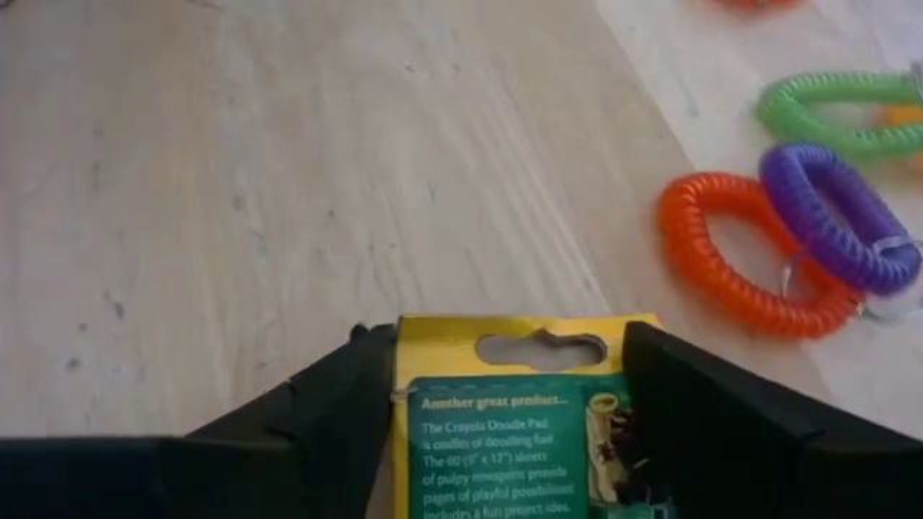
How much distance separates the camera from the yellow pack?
Around 8.9 cm.
